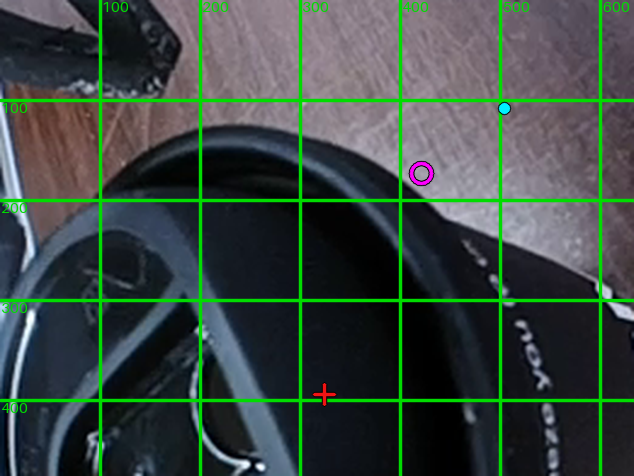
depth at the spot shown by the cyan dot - 20 centimeters.
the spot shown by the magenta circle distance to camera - 22 centimeters.
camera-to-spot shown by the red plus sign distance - 8 centimeters.
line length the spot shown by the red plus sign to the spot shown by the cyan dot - 14 centimeters.
